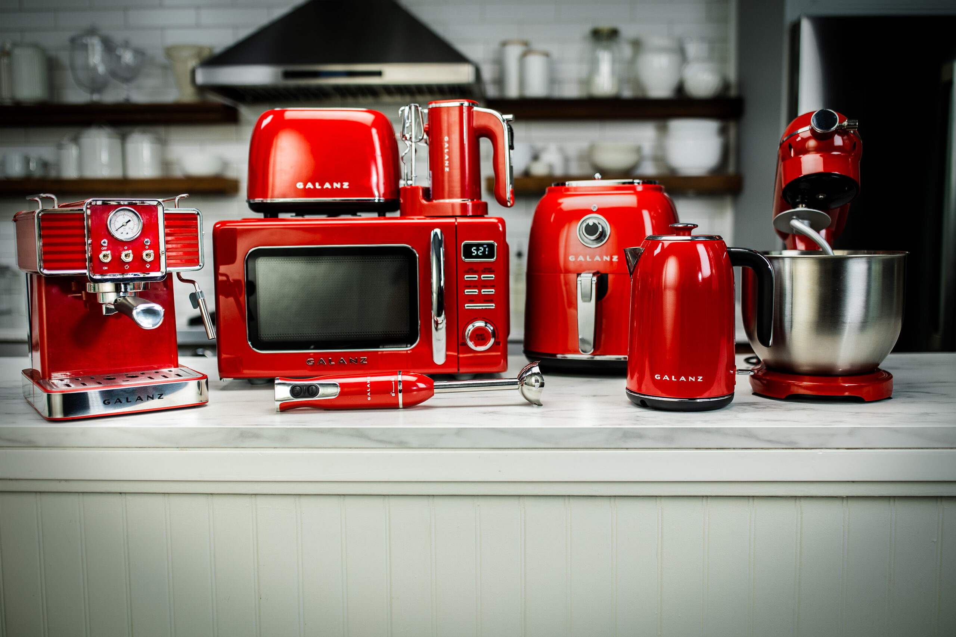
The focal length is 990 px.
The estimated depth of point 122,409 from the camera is 54.6 inches.
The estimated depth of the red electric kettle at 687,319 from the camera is 52.8 inches.
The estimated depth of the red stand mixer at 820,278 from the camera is 54.2 inches.
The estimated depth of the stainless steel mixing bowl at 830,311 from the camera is 54.3 inches.
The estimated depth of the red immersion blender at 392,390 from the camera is 55.1 inches.
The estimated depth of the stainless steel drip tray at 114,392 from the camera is 54.4 inches.
